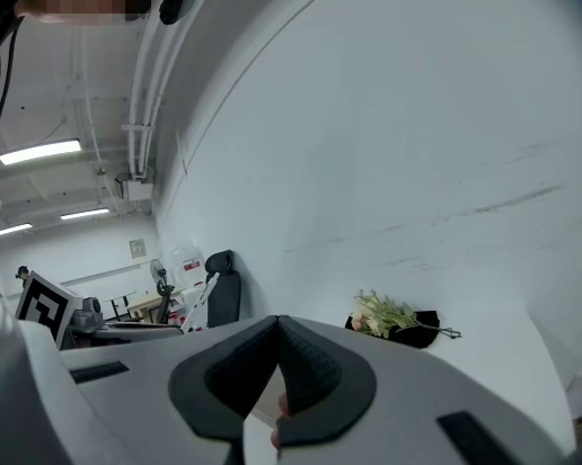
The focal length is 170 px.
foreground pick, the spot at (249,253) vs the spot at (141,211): spot at (249,253)
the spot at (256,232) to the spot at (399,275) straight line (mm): 734
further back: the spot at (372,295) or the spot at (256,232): spot at (256,232)
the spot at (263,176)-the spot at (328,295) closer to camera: spot at (328,295)
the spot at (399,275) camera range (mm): 500
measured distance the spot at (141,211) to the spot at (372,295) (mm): 6312
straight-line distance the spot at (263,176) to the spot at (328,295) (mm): 657
